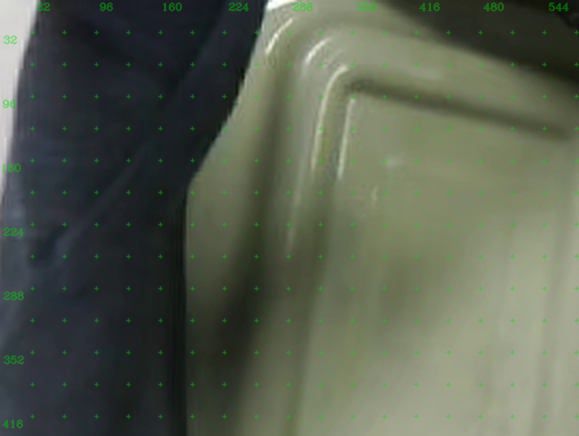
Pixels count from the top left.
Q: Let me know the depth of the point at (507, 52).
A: 8.0 inches.
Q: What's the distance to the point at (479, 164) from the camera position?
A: 7.9 inches.
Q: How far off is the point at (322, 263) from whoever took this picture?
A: 7.8 inches.
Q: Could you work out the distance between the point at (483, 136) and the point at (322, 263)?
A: 1.6 inches.
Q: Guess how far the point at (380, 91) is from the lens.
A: 7.8 inches.
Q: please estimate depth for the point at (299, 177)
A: 7.7 inches.
